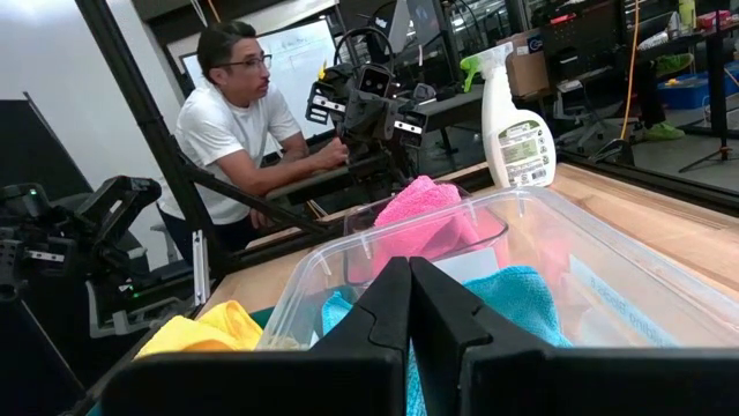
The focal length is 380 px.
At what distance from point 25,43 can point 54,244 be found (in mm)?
2665

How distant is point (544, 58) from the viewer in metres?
2.268

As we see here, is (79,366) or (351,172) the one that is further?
(79,366)

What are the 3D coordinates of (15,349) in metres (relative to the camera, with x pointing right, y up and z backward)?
(-1.837, -0.712, -1.898)

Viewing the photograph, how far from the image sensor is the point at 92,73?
101.60 inches

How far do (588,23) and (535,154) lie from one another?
78.10 inches

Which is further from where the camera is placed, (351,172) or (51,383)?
(51,383)

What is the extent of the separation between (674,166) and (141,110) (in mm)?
3092

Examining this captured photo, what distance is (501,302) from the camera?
0.212 metres

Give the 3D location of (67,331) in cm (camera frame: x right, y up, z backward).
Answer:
(-179.9, -70.7, -216.5)

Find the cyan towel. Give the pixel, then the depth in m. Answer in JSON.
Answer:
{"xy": [525, 294], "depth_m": 0.214}

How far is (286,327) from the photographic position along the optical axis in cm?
21.7

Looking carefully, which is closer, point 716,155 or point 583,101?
point 716,155

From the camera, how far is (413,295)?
87 millimetres

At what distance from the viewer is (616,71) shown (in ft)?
7.313

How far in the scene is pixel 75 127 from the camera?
8.332ft

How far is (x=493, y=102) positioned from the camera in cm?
63.8

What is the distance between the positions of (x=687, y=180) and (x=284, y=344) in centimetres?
54.3
